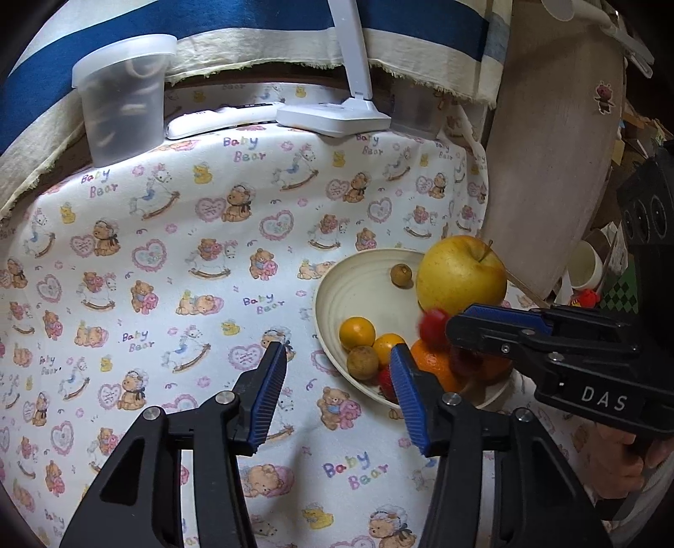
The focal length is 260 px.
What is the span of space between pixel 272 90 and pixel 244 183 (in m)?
0.157

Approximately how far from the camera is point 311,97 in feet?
0.926

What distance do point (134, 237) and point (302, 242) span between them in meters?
0.177

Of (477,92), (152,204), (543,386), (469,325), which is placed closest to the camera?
(543,386)

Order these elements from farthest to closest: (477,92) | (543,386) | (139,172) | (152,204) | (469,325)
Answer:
(477,92) → (152,204) → (139,172) → (469,325) → (543,386)

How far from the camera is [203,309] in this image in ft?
0.739

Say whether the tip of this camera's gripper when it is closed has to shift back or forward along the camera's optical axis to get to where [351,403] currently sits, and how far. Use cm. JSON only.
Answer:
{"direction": "forward", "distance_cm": 4.4}

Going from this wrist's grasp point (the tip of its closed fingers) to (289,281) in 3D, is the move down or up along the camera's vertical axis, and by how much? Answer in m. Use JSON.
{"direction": "up", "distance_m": 0.034}

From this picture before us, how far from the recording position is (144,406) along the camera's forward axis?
0.464ft

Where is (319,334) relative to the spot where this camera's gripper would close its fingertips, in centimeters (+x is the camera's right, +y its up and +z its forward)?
(-1.1, -0.4, 5.6)

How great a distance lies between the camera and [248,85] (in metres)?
0.236

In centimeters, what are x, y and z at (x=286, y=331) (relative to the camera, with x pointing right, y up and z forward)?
(-4.2, -4.3, 21.9)

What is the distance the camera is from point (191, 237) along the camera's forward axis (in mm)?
211

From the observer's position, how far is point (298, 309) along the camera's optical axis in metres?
0.239

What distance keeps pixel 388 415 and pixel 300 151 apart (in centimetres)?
23.4

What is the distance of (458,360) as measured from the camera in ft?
0.463

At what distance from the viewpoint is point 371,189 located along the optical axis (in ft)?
0.949

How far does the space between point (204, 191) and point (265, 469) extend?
8.55 inches

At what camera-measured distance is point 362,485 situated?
5.00 inches

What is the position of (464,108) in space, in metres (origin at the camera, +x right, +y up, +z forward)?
(0.214, 0.288, 0.320)

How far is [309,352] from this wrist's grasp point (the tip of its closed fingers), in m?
0.080

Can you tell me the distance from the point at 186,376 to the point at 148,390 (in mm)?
37

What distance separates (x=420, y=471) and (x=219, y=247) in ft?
0.837

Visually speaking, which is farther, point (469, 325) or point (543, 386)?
point (469, 325)

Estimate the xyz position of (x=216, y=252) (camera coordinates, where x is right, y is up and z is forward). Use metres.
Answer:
(-0.117, 0.028, 0.234)

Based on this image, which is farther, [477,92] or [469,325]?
[477,92]
